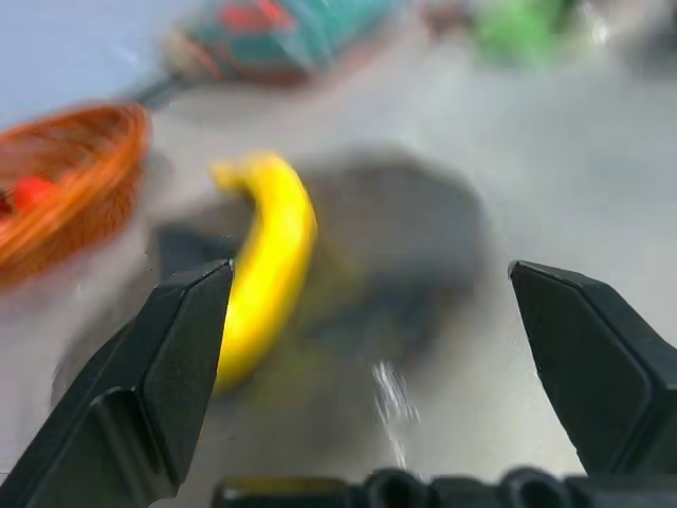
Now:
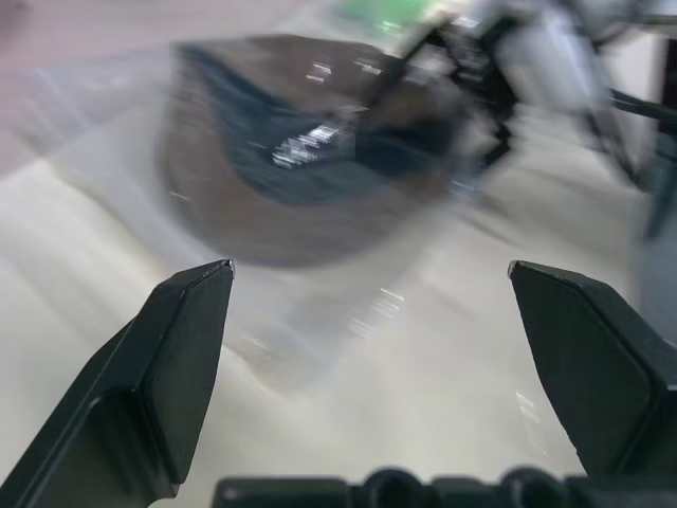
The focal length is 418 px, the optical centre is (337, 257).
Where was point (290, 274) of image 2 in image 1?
hidden
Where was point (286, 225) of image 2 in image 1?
hidden
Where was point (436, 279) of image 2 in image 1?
out of view
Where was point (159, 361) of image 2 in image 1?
on the gripper
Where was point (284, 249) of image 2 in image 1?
hidden
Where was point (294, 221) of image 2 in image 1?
hidden
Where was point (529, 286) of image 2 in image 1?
on the gripper
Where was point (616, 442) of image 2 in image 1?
on the gripper
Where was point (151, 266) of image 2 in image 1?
hidden
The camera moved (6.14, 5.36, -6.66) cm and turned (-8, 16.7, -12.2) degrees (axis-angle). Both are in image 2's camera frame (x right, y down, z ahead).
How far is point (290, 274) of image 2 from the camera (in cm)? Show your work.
In image 1: hidden, so can't triangulate
Depth by eye: about 23.5 cm
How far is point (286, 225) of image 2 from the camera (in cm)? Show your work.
In image 1: hidden, so can't triangulate
Depth by eye: about 25.3 cm
